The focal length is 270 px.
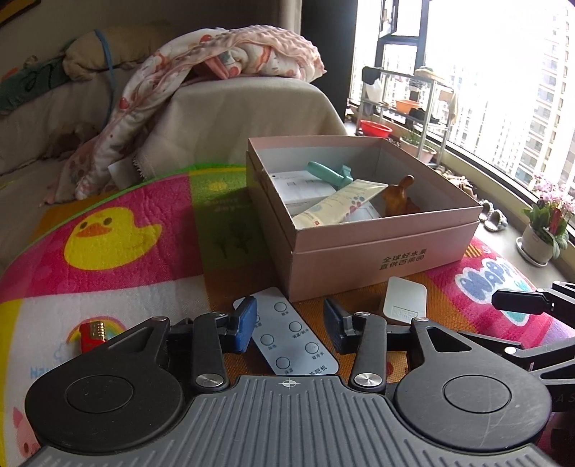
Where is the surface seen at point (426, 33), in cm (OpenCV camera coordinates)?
(132.4, -194.8, 176.0)

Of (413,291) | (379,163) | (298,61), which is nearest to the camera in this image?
(413,291)

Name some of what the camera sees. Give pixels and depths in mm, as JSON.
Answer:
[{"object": "flat pale-grey plastic remote control", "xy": [287, 336], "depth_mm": 171}, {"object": "pink cardboard box", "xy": [381, 251], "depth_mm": 194}, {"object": "colourful play mat", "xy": [118, 273], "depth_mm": 209}]

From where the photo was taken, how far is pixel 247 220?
0.288 meters

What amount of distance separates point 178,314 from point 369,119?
9.737 feet

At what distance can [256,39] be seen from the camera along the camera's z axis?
14.03 inches

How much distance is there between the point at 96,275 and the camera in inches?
7.95

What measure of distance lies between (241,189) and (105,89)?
84.2cm

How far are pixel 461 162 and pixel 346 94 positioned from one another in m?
1.461

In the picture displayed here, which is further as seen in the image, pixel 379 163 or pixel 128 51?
pixel 128 51

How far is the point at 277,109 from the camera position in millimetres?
393

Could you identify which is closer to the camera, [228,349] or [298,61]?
[228,349]

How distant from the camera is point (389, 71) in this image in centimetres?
198.4

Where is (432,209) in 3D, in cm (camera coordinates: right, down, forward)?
(17.0, -3.2, 28.3)

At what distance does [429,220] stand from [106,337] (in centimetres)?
26.0

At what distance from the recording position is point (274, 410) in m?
0.050

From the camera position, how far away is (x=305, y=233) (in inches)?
6.53

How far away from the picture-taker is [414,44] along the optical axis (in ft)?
6.327
